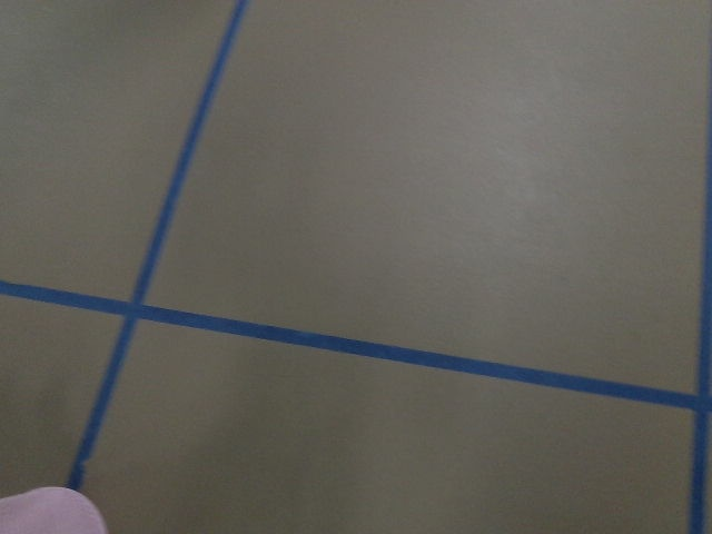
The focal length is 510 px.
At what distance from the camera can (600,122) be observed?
42.7 centimetres

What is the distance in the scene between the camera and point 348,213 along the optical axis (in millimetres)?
411

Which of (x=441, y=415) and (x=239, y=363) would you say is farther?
(x=239, y=363)

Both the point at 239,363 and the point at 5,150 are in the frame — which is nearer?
the point at 239,363

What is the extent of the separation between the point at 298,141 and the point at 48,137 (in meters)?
0.233

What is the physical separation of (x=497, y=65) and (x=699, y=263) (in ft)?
0.766

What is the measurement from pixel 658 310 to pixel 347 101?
0.980 ft

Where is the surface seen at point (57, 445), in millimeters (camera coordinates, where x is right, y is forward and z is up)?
(-207, 355, -125)

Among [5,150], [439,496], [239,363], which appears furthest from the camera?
[5,150]

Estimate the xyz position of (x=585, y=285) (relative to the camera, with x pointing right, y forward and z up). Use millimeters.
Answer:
(167, 373, -15)

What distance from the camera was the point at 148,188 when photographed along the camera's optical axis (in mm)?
436

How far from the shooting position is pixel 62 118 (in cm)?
47.5

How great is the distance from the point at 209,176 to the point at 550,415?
322 millimetres

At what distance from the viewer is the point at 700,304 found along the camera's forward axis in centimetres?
36.1

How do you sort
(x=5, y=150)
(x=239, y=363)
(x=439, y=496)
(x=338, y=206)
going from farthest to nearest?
(x=5, y=150) → (x=338, y=206) → (x=239, y=363) → (x=439, y=496)

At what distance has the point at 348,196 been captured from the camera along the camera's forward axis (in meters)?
0.417

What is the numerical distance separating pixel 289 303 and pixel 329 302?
30mm

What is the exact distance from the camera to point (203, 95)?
0.472 metres

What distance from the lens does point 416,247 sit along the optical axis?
0.395 m

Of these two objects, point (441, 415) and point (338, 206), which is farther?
point (338, 206)

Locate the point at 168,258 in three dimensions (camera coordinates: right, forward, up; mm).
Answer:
(-149, 407, 5)

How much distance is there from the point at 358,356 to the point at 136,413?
0.161 meters

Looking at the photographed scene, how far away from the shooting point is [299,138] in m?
0.444
